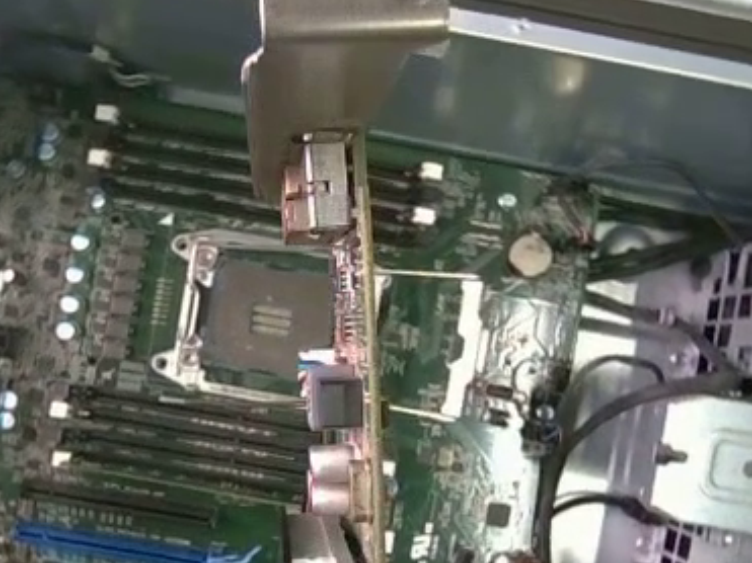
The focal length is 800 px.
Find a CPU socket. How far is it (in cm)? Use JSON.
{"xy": [258, 294], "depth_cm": 36.9}
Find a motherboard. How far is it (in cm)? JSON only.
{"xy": [114, 397], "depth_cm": 37.0}
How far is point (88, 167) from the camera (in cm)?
36.6
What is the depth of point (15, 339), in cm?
36.9
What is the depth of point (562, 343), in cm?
37.3
